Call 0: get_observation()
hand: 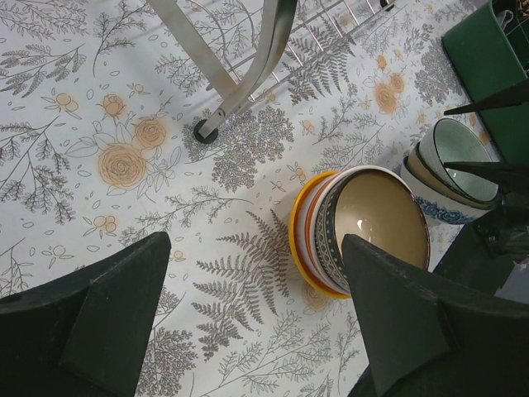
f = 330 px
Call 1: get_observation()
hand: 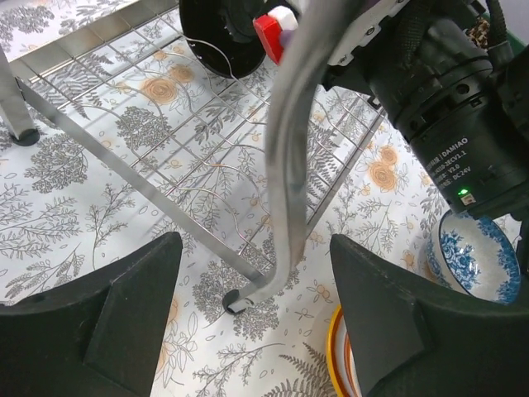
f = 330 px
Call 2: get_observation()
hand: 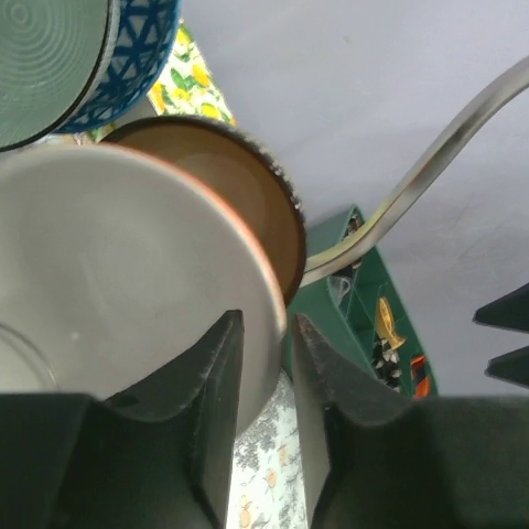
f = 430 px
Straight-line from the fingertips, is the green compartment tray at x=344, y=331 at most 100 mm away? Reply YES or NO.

NO.

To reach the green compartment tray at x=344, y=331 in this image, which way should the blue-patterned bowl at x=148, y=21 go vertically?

down

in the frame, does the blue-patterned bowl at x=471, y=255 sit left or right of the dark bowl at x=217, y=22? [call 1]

right

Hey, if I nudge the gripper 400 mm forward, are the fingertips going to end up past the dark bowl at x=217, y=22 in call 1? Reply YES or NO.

YES.

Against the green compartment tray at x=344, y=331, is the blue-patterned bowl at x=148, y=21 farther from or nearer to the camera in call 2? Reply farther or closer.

closer

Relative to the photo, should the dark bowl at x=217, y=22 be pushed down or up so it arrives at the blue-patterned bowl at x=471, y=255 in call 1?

down

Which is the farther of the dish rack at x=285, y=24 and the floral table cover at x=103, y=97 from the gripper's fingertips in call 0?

floral table cover

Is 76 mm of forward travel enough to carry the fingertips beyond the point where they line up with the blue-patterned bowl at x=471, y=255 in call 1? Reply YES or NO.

NO.

